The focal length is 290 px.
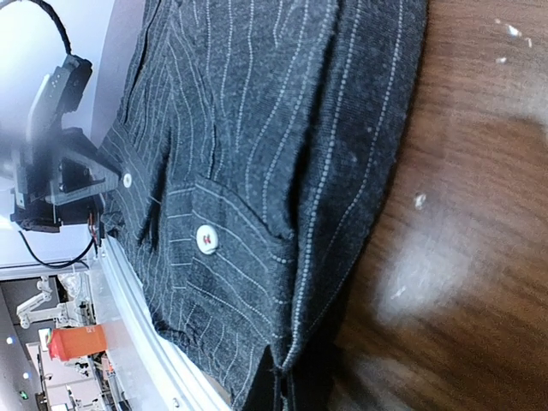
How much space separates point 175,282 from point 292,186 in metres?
0.115

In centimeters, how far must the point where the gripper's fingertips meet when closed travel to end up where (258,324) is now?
1.6

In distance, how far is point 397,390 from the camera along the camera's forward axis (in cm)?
7.0

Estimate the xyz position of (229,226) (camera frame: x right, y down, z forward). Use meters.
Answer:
(-0.018, 0.008, 0.108)

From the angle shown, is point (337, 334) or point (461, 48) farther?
point (337, 334)

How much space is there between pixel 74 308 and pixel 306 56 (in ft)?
4.594

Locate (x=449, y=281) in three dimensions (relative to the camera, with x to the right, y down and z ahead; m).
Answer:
(0.042, 0.019, 0.061)

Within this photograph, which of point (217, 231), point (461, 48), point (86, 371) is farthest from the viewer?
point (86, 371)

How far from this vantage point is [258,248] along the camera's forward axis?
0.305 feet

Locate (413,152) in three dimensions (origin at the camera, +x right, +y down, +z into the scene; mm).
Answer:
(34, -13, 67)

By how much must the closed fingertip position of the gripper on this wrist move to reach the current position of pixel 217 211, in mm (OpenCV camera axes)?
(-26, -51, 24)

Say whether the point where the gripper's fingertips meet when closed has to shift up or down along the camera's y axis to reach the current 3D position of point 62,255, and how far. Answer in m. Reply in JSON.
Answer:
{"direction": "down", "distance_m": 0.077}

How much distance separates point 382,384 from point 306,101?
8.6 centimetres

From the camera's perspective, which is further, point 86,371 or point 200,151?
point 86,371

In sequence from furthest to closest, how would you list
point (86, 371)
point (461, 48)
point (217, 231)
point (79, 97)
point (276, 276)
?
point (86, 371) → point (79, 97) → point (217, 231) → point (276, 276) → point (461, 48)

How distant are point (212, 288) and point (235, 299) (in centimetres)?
2.0

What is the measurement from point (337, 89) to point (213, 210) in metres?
0.072

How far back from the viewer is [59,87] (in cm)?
19.2

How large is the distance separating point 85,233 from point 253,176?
70.0cm

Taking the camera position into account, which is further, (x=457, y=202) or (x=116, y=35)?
(x=116, y=35)

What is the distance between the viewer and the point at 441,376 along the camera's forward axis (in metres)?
0.061

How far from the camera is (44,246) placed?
1.810 ft

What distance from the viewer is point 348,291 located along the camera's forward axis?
0.084 meters

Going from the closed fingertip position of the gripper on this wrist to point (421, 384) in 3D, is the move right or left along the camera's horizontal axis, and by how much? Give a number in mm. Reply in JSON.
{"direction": "right", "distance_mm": 39}

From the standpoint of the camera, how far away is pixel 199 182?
12.5 centimetres

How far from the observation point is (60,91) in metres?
0.193

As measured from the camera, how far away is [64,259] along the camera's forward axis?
0.598 metres
